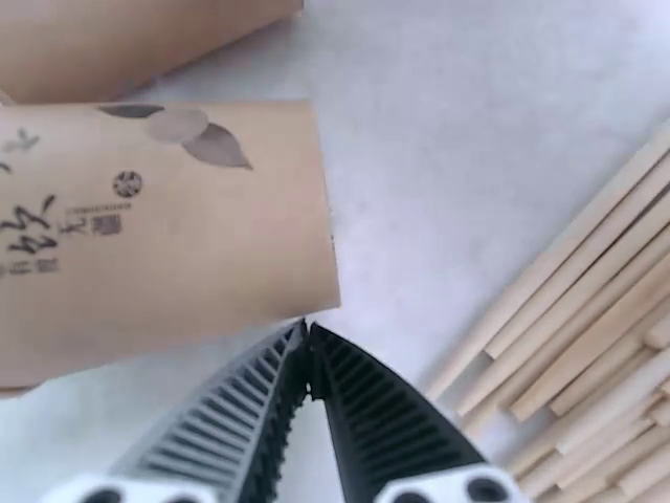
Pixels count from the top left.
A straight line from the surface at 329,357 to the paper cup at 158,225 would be 5 cm long.
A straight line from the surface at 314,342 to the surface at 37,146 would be 8 cm long.
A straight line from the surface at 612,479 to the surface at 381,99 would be 14 cm long.
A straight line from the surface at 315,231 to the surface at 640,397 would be 10 cm long.
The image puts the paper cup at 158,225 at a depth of 11 cm.
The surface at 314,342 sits 13 cm from the camera.
